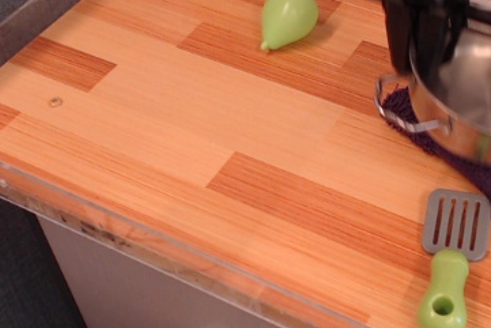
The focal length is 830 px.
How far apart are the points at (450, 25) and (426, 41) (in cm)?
1.8
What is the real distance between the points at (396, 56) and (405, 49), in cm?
0.7
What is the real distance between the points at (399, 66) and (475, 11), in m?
0.055
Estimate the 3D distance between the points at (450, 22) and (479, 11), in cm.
1.6
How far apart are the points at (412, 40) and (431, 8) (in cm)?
3.3
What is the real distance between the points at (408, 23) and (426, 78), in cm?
3.2
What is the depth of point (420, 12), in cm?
42.9
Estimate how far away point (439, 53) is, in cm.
42.6
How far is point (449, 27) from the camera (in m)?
0.414
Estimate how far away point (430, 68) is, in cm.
43.6
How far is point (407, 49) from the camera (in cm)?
44.3
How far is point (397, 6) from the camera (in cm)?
42.2
